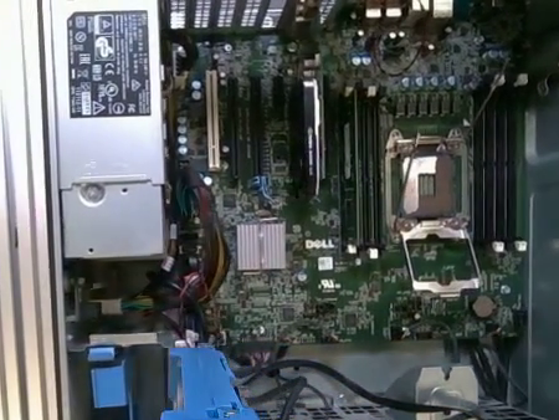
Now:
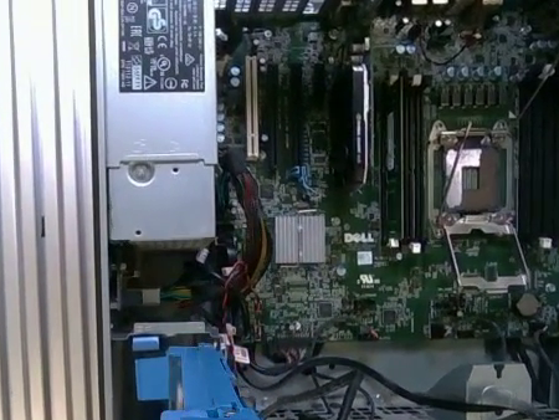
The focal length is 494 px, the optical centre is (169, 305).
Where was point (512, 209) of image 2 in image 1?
[467, 214]
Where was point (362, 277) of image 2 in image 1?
[323, 282]
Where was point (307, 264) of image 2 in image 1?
[269, 270]
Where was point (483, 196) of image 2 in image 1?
[439, 202]
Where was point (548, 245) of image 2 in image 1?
[501, 249]
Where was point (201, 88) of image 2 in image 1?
[148, 112]
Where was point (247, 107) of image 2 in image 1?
[208, 120]
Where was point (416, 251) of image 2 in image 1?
[374, 256]
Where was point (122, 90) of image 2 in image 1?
[72, 115]
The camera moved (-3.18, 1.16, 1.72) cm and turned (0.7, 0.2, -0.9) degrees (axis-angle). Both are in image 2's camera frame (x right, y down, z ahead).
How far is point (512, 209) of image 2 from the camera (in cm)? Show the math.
Same point in image 1: (467, 214)
Lens distortion: small
Without the rotation = (467, 214) rotated by (-0.7, -0.2, 0.9) degrees = (465, 225)
Disparity in x = 465 - 512 = -47 px
Pixels from centre = 465 - 169 = 296 px
Depth = (focal length · move right - pixels from centre · move ahead) / disparity = (494 · (-3.18) - 296 · 1.72) / (-47) = (-1570.92 - 509.12) / (-47) = -2080.04 / (-47) = 44.3 cm
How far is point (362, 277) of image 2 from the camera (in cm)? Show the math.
Same point in image 1: (323, 282)
Lens distortion: small
Without the rotation = (323, 282) rotated by (-0.7, -0.2, 0.9) degrees = (321, 290)
Disparity in x = 321 - 362 = -41 px
Pixels from centre = 321 - 169 = 152 px
Depth = (focal length · move right - pixels from centre · move ahead) / disparity = (494 · (-3.18) - 152 · 1.72) / (-41) = (-1570.92 - 261.44) / (-41) = -1832.36 / (-41) = 44.7 cm
